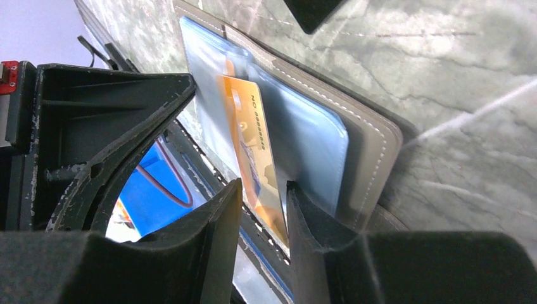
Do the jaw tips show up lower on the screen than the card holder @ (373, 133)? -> yep
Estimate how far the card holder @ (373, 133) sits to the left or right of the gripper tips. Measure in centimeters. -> right: 3.8 cm
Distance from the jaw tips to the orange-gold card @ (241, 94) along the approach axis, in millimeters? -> 21 mm
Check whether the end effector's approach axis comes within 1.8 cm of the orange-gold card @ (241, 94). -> nope
